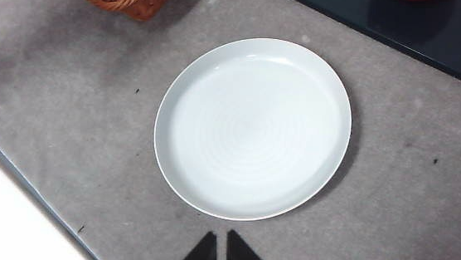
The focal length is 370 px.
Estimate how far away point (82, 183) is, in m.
0.39
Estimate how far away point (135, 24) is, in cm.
45.3
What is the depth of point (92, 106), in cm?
42.7
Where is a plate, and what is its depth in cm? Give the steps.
Position in the image: (253, 128)
Endpoints: (154, 129), (351, 129)
Span in the image = 351 - 154 = 197 px
Physical span: about 18.6 cm
Distance from the camera = focal length * physical span / span in the image = 370 * 18.6 / 197 = 34.9 cm
